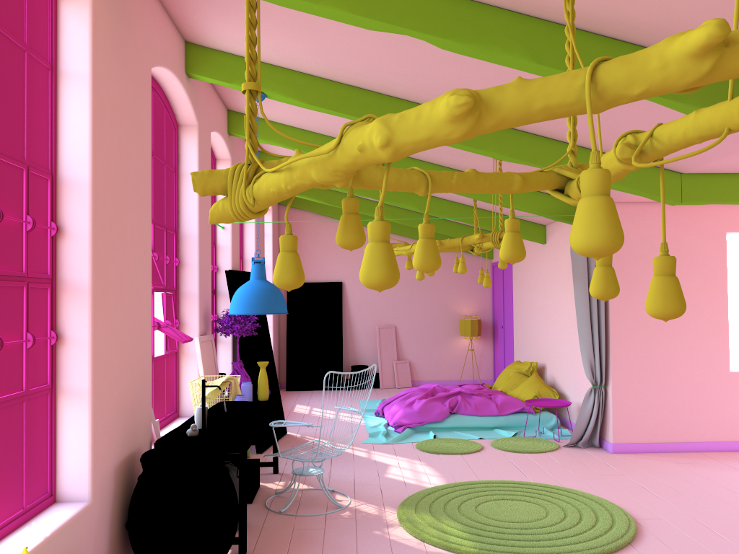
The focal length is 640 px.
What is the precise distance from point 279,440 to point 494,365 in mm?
6351

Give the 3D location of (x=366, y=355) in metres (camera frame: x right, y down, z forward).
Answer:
(-0.05, 1.50, 13.38)

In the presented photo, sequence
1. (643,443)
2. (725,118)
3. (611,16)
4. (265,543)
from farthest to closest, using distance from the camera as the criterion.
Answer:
(643,443) > (265,543) > (611,16) > (725,118)

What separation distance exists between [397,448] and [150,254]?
4.32 meters

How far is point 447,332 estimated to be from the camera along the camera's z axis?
44.1 feet

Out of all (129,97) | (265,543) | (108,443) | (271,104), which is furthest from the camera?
(271,104)

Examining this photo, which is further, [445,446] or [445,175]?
[445,446]

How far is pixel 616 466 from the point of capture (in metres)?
6.86

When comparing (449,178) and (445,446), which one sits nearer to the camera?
(449,178)

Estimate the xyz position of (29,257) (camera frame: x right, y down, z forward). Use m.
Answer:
(-1.74, -0.14, 3.28)

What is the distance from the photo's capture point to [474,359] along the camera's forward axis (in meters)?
13.5

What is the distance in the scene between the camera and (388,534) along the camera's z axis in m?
4.92

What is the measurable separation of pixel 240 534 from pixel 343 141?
3.76 metres

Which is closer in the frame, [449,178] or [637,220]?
[449,178]

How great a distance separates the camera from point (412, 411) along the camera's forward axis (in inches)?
347

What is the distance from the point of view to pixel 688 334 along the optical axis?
7.51 meters

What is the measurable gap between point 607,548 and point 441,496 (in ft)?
5.24

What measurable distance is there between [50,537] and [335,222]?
10.7 metres

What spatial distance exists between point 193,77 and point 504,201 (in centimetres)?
391

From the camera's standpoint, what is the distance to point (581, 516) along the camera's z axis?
16.9 feet

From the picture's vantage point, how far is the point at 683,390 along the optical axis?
7.49m

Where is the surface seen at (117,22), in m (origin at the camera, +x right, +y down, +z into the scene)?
(-1.57, -1.63, 3.99)

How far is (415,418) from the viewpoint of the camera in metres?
8.76
